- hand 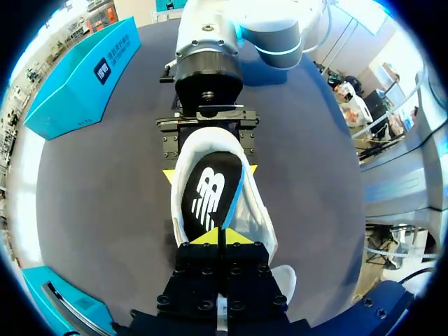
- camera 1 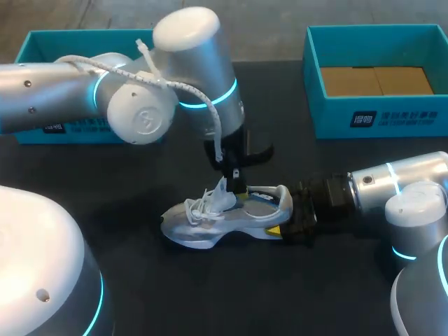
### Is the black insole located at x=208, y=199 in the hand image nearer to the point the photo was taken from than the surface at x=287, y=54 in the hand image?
Yep

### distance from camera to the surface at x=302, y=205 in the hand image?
Roughly 9.1 inches from the viewpoint.

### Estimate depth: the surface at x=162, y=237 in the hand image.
7.8 inches from the camera.

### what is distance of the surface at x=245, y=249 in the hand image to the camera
About 3.3 inches.

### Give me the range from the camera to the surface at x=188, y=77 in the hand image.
About 4.1 inches from the camera.

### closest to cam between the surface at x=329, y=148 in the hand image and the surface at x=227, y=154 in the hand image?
The surface at x=227, y=154 in the hand image is closer to the camera.

